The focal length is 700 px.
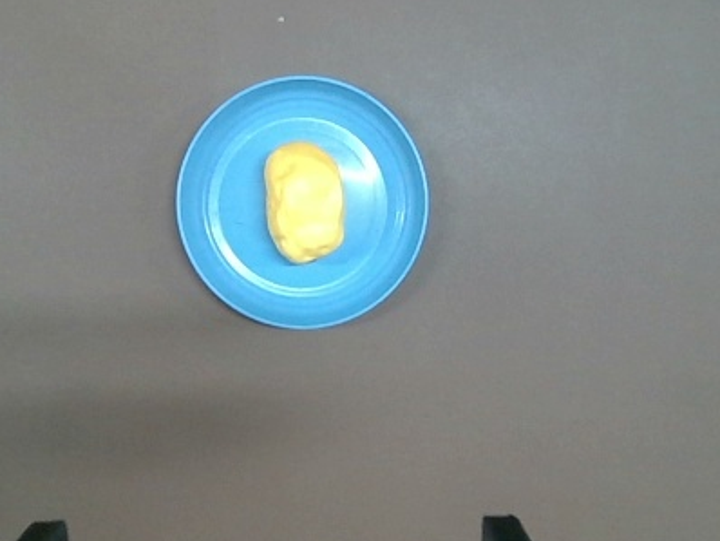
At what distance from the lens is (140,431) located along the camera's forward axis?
1.890 feet

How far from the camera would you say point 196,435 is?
0.579 m

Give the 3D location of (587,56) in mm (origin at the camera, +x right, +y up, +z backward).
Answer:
(182, 172, -573)

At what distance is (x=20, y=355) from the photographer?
56.5 centimetres

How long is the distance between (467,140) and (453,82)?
48 millimetres

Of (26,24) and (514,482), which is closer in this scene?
(26,24)

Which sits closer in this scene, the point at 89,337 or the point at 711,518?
the point at 89,337

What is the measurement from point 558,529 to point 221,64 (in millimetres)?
481

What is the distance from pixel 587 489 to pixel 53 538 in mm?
549

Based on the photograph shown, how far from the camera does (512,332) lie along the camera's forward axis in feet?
1.932

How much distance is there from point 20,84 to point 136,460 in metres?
0.322

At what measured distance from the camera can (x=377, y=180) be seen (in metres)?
0.562

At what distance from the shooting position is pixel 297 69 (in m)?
0.560

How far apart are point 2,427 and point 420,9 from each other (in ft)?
1.595

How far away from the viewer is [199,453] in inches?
22.86

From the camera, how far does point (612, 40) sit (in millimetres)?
574

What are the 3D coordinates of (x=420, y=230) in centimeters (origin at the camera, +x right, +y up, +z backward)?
(4.7, 3.1, -55.8)

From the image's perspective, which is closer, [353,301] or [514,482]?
[353,301]

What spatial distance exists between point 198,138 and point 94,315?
17.0cm

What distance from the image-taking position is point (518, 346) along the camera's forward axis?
59.0 cm

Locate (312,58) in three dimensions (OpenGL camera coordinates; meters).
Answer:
(-0.039, 0.170, -0.560)
